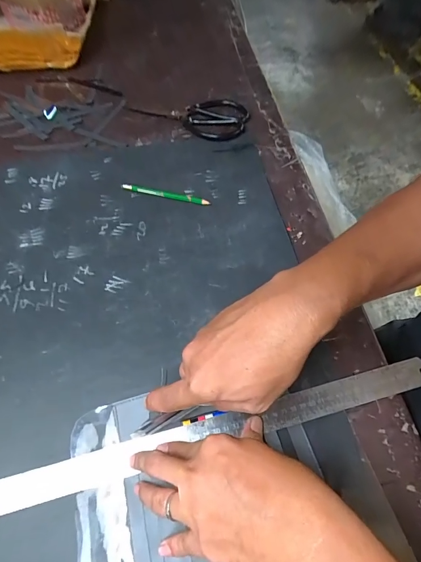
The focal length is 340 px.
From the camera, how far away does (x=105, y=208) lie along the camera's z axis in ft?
1.64

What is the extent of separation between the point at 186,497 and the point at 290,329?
0.459 ft

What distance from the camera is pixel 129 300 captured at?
41.4 centimetres

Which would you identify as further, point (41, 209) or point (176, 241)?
point (41, 209)

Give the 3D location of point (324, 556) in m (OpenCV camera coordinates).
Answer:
(0.063, 0.152, 0.189)

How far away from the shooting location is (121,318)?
40.1cm

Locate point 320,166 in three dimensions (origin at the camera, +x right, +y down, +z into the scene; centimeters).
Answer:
(46.8, -48.5, 144.3)

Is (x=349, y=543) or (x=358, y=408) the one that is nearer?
(x=349, y=543)

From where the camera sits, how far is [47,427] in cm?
33.8

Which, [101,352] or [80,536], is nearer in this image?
[80,536]

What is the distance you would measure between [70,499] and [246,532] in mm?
182

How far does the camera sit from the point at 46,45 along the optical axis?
71.2 centimetres

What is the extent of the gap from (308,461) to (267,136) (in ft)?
1.60

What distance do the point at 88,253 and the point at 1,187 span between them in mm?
210

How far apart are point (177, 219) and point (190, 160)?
0.12 meters

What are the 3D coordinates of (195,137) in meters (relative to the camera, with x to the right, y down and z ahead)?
(-0.026, -0.247, 0.586)

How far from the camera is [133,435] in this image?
33.0 cm

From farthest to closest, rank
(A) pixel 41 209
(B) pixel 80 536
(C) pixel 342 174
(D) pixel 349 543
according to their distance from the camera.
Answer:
1. (C) pixel 342 174
2. (A) pixel 41 209
3. (B) pixel 80 536
4. (D) pixel 349 543

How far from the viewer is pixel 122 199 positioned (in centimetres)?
51.2

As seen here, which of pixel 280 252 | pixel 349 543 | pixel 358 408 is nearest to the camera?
pixel 349 543

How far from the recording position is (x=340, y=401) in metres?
0.34

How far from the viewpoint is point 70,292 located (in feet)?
1.39

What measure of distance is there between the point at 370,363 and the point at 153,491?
0.826 feet
